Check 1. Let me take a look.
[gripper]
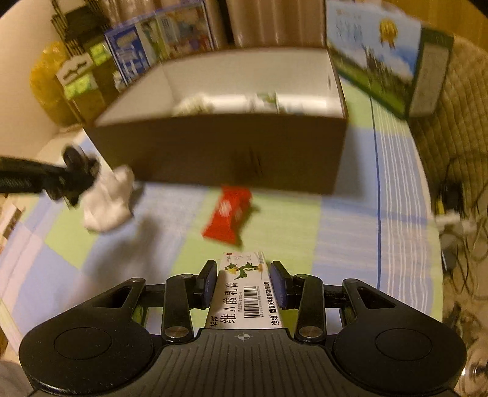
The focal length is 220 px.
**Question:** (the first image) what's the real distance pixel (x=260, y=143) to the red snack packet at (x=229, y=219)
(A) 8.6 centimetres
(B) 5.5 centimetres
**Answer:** (A) 8.6 centimetres

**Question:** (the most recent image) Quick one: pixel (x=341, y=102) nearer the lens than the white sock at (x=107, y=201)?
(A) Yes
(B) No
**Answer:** (A) Yes

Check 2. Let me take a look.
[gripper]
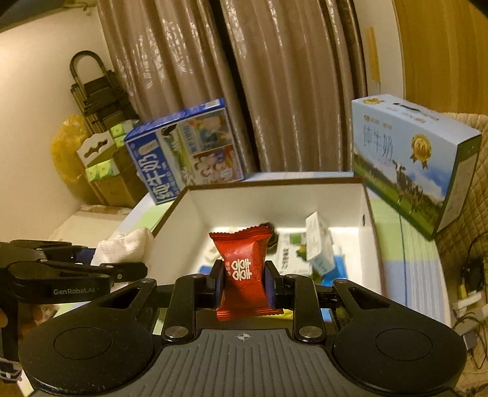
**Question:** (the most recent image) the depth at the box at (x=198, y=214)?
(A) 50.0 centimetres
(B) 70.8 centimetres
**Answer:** (A) 50.0 centimetres

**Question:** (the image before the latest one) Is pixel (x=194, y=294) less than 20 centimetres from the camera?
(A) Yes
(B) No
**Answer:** (A) Yes

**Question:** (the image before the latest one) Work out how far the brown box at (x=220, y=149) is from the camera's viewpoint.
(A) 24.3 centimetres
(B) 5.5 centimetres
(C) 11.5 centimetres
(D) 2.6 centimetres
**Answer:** (A) 24.3 centimetres

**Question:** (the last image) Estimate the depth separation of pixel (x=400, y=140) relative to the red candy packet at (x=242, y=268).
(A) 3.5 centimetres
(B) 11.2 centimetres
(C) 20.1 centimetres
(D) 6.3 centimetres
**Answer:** (C) 20.1 centimetres

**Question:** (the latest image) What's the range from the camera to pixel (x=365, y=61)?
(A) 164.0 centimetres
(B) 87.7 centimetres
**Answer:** (B) 87.7 centimetres

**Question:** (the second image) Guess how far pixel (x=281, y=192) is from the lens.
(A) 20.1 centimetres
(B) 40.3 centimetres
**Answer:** (B) 40.3 centimetres

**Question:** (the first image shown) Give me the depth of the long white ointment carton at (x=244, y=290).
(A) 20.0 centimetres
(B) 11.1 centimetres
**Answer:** (B) 11.1 centimetres

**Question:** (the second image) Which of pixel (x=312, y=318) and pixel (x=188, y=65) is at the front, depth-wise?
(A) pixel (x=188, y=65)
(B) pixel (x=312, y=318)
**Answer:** (B) pixel (x=312, y=318)

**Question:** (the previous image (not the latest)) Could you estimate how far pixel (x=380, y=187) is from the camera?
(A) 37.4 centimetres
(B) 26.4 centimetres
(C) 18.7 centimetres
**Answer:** (B) 26.4 centimetres

